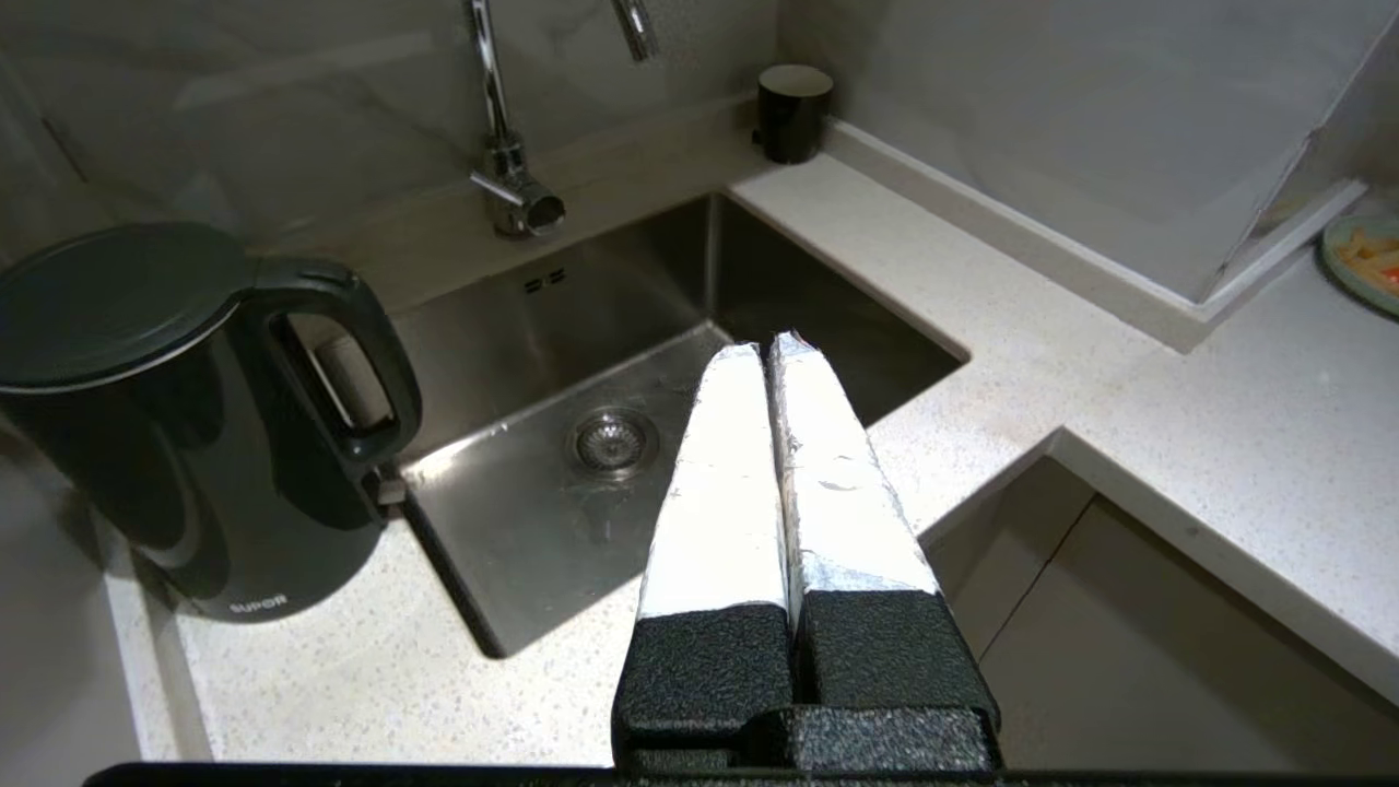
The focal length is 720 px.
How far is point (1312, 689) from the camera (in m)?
0.558
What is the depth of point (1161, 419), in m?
0.632
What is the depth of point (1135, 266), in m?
0.706
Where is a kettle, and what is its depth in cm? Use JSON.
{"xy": [186, 427], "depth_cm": 36.6}
